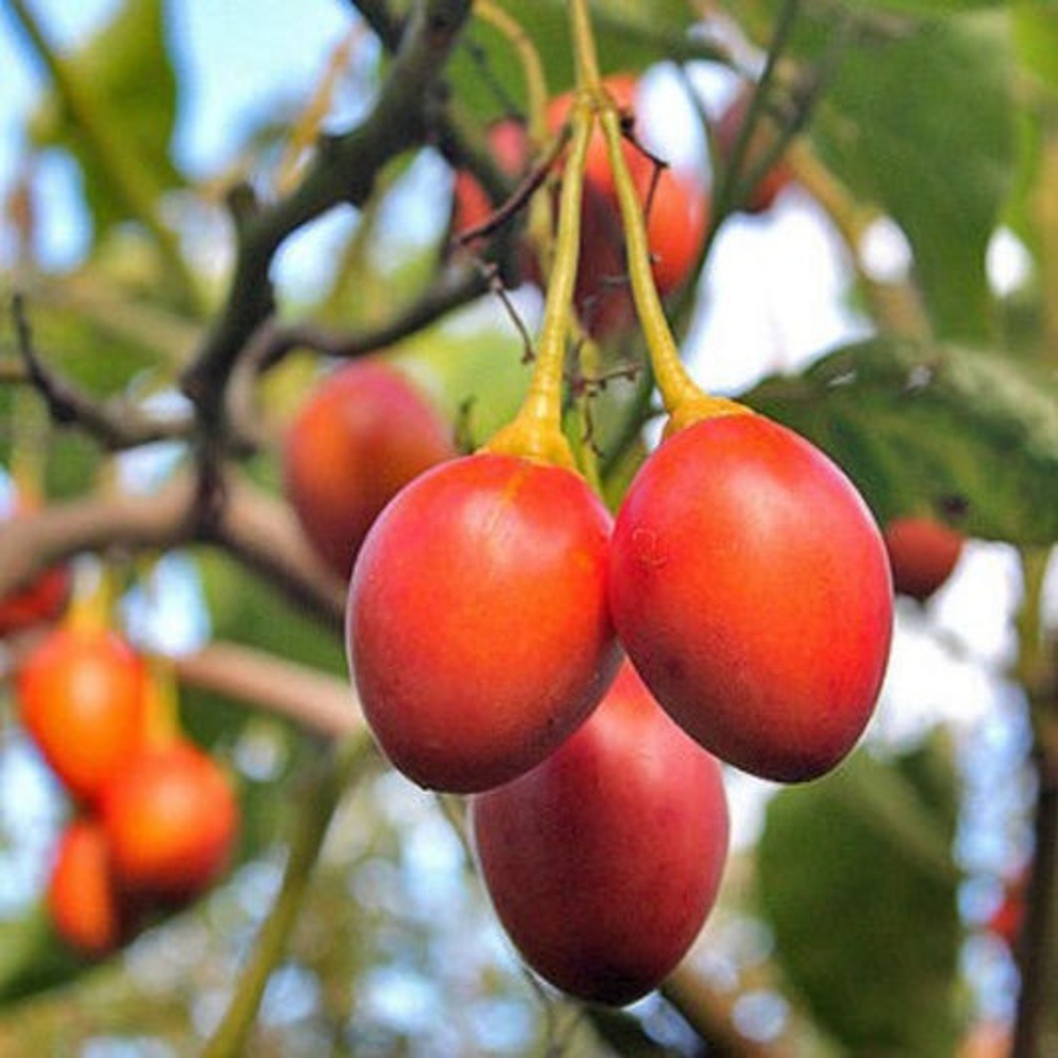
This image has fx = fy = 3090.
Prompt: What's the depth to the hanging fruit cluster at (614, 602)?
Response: I'd estimate 49.9 cm.

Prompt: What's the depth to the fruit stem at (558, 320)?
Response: I'd estimate 53.0 cm.

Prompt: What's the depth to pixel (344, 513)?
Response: I'd estimate 77.3 cm.

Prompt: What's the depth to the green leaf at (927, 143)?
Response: I'd estimate 72.4 cm.

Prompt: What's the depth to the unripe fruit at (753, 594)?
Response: I'd estimate 48.8 cm.

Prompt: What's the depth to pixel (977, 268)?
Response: I'd estimate 72.4 cm.

